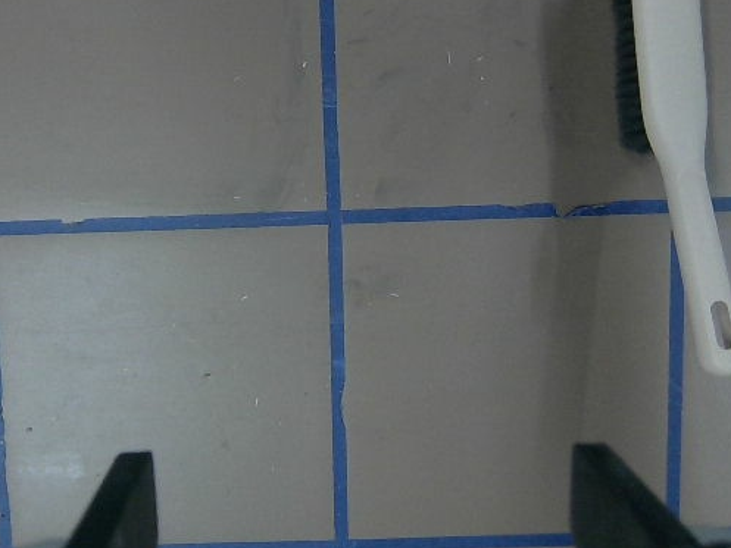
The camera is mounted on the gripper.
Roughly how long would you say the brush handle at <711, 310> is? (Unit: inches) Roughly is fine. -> 5 inches.
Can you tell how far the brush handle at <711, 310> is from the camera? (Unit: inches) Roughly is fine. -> 16 inches, roughly.
